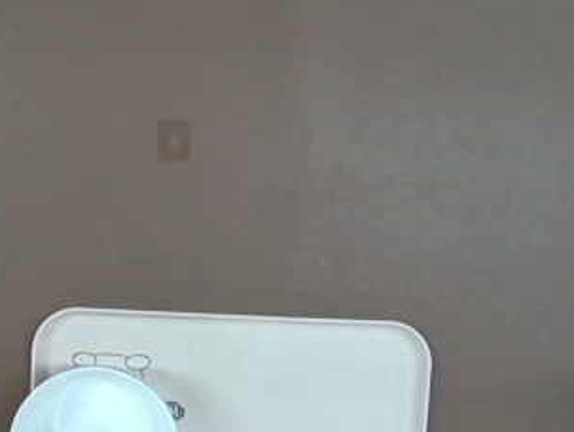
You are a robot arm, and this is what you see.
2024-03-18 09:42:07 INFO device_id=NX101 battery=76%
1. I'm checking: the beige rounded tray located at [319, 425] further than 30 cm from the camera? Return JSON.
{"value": true}
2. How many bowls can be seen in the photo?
There is one bowl in view.
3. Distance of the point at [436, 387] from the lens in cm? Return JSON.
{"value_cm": 58.3}
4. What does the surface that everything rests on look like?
It is a plain, brownish-grey flat surface.
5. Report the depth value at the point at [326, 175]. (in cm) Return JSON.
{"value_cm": 57.6}
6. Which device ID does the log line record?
NX101
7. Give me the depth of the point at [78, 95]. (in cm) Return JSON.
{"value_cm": 54.8}
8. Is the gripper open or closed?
Can't tell; no gripper is visible
